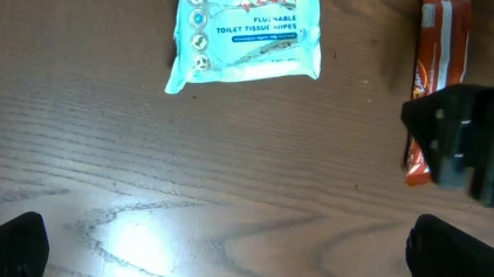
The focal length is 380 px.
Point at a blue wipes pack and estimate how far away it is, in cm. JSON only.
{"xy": [247, 35], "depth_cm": 27.5}
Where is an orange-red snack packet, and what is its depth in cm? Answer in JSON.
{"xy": [447, 6], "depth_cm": 33.9}
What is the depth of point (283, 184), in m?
0.337
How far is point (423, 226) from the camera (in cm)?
8.9
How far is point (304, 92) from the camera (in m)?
0.326
